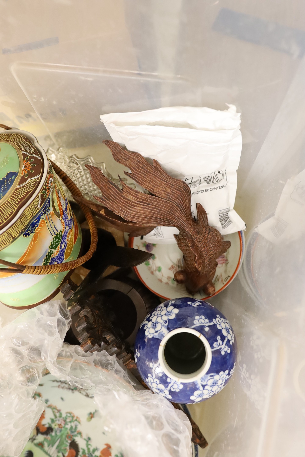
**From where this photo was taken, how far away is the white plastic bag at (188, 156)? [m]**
0.398 m

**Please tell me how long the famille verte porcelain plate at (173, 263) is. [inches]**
5.8 in

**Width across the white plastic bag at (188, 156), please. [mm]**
169 mm

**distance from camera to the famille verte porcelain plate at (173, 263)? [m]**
0.506 m

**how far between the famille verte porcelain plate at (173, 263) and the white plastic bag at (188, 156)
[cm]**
16.8 cm

